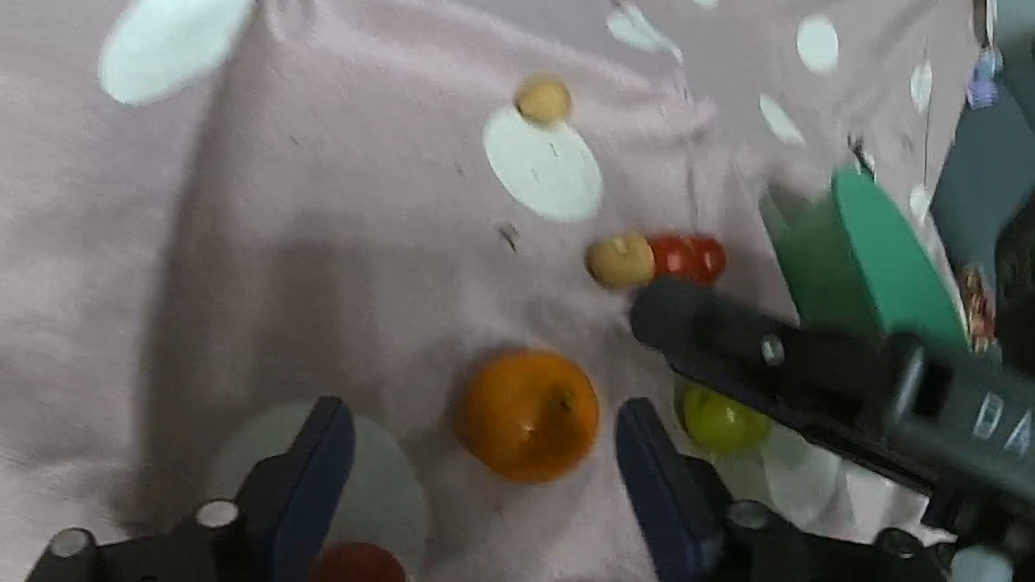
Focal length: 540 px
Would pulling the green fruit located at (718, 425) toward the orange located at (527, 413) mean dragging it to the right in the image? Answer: no
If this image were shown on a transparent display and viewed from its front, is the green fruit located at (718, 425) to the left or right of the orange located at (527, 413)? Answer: right
